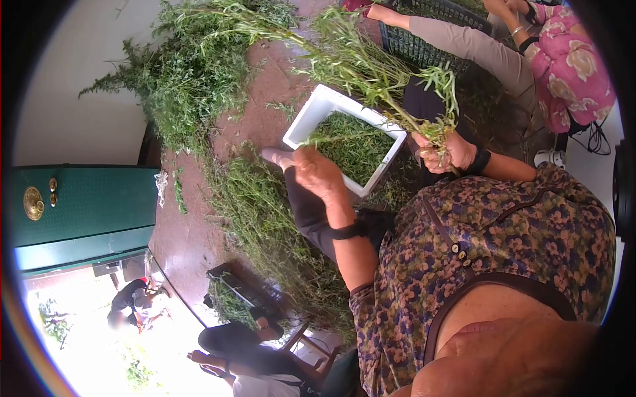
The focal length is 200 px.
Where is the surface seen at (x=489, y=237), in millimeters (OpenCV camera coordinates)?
(188, 51, 163)

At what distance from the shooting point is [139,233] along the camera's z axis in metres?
1.824

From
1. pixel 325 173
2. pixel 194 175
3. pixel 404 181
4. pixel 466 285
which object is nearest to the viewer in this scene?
pixel 466 285

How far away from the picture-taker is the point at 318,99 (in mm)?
782

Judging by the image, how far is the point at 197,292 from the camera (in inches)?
56.60

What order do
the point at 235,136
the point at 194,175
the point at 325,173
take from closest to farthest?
the point at 325,173 → the point at 235,136 → the point at 194,175

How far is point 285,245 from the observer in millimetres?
905

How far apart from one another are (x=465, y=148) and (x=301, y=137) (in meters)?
0.712

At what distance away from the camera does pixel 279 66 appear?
3.456 ft

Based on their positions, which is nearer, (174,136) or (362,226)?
(362,226)

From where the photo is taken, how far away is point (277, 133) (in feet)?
3.471

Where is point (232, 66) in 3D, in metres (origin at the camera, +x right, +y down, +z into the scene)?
(-0.611, -0.872, 1.127)

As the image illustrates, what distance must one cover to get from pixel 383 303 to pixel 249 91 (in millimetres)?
1303

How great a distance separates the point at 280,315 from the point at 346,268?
3.348ft

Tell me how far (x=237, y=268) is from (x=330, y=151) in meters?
0.976

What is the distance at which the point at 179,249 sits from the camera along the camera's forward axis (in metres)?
1.481

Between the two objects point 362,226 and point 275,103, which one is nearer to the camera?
point 362,226

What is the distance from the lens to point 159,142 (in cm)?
151.7

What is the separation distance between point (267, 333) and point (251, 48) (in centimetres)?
181.2

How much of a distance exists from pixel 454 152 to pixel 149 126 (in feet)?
8.304

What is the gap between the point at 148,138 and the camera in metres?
1.591

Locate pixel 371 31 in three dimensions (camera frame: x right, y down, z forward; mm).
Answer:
(288, -901, 853)

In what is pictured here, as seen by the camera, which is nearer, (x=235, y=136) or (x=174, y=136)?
(x=235, y=136)
